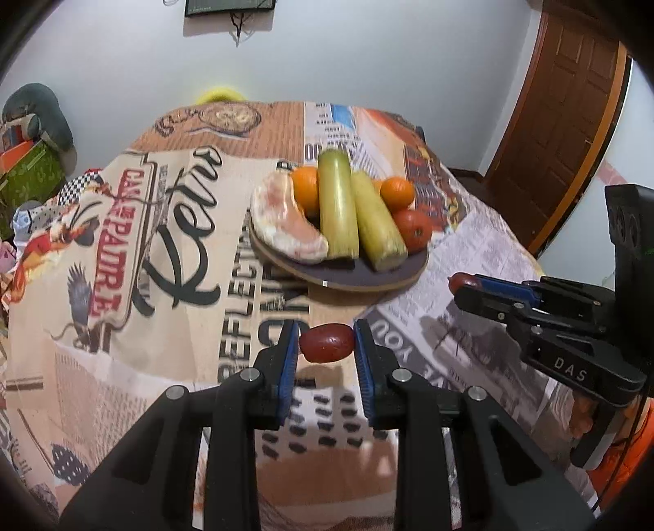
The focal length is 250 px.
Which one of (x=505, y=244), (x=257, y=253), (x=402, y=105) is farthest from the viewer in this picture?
(x=402, y=105)

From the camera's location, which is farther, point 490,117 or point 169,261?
point 490,117

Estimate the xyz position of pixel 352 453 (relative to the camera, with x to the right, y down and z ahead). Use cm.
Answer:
(1.7, 12.5, 13.0)

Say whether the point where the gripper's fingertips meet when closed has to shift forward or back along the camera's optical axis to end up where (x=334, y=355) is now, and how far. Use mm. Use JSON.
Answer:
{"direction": "back", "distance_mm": 19}

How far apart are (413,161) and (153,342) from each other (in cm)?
48.0

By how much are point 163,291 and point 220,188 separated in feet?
0.548

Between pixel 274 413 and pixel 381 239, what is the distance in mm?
183

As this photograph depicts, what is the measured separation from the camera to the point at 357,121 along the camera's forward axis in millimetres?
479

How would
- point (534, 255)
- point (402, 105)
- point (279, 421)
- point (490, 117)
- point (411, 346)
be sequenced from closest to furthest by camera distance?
1. point (279, 421)
2. point (411, 346)
3. point (534, 255)
4. point (402, 105)
5. point (490, 117)

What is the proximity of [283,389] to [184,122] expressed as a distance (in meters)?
0.481

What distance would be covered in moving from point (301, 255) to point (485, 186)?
90.36 inches

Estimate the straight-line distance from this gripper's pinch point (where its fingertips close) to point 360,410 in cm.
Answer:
7.6

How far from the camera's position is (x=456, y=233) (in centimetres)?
31.5

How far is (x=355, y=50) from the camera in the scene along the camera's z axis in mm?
941

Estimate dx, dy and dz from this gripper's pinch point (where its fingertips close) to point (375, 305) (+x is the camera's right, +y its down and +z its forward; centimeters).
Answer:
(4.3, 0.3, 8.9)

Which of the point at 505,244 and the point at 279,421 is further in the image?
the point at 505,244

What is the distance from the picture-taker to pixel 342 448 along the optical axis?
5.21 inches

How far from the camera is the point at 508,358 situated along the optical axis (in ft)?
0.647

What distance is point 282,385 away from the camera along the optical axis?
76 millimetres

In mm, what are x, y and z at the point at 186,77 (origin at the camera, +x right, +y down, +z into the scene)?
(-656, -865, 786)

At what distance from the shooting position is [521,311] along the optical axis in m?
0.104

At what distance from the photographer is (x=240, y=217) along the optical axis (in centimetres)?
27.4

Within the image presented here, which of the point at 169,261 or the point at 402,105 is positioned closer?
the point at 169,261

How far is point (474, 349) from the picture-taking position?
0.203 m

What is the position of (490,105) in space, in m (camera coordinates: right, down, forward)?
(1.277, -1.237, 1.365)

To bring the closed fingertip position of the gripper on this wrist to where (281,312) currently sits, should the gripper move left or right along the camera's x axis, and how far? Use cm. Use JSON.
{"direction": "left", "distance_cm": 3.7}

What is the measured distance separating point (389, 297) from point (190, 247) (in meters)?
0.201
